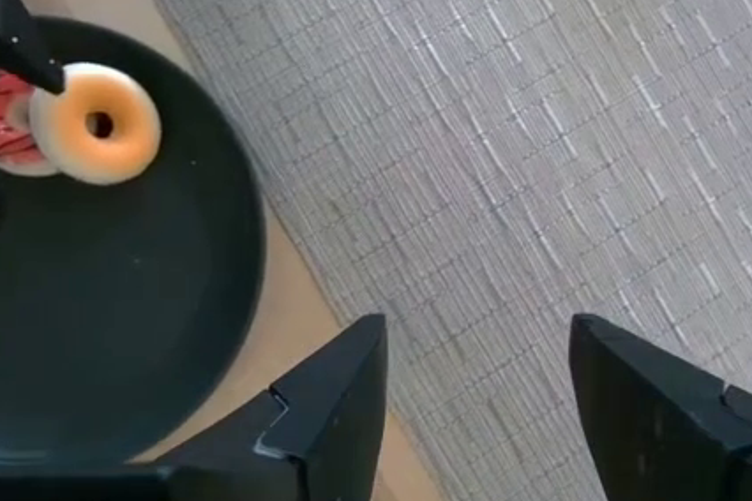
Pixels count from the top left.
Could the gripper sweep through the whole left half of the photo and hit the small yellow donut @ 96,124?
yes
With x increasing rightward, is the step dx from the black plate @ 57,346 to the image centre positive?
yes
If we cropped this photo down to only its left half, would the small yellow donut @ 96,124 still be in it?
yes
Suppose someone pokes the red donut @ 2,129 so it slides right in the picture; does it go toward the centre or away from the centre of the frame?
toward the centre
